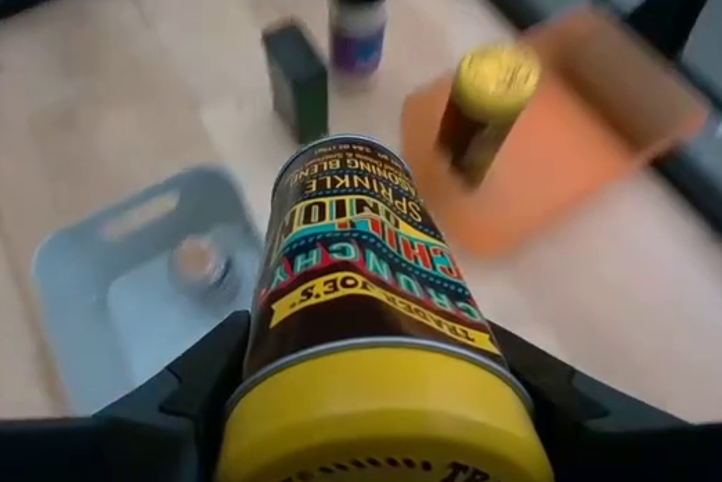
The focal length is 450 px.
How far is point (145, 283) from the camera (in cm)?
34.6
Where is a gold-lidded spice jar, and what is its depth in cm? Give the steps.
Pixel: (495, 82)
Endpoints: (450, 88), (512, 125)
Span in pixels = √((512 - 450)² + (125 - 88)²) = 72 px
Real span ≈ 4.6 cm
Distance = focal length × real span / span in pixels = 450 × 4.6 / 72 = 28.8 cm
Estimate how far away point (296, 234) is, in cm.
9.0
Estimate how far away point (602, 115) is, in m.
0.373
